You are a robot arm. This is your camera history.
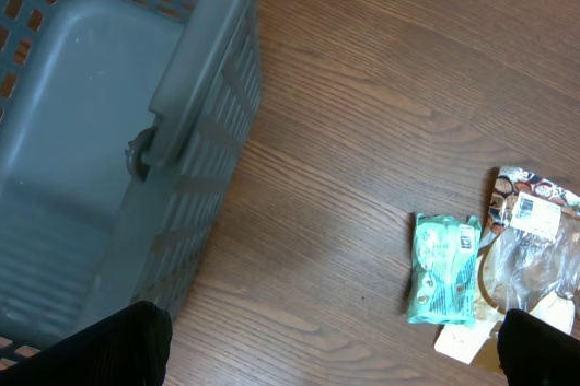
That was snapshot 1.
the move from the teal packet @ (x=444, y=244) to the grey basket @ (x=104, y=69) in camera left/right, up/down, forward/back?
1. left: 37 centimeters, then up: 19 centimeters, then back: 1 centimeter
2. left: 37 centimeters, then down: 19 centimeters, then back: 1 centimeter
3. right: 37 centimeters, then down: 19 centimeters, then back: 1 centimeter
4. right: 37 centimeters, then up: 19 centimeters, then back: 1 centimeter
1. left: 37 centimeters, then up: 19 centimeters, then back: 1 centimeter

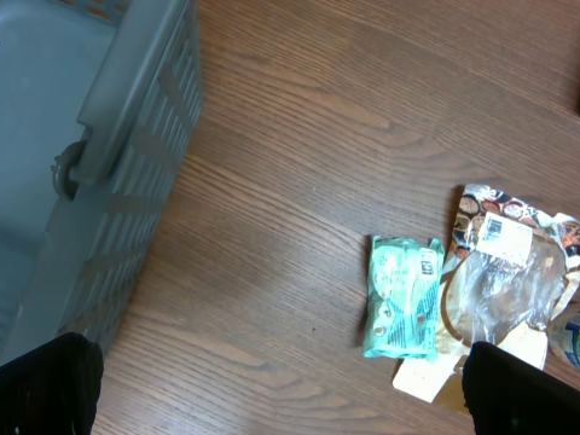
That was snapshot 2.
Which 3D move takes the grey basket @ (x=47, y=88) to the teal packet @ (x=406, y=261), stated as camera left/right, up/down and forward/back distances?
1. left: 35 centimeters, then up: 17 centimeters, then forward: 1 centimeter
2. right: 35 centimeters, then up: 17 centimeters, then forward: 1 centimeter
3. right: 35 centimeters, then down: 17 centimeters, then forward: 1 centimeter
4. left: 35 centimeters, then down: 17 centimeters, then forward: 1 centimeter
3. right: 35 centimeters, then down: 17 centimeters, then forward: 1 centimeter

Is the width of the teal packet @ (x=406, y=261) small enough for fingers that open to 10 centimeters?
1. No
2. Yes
2. Yes

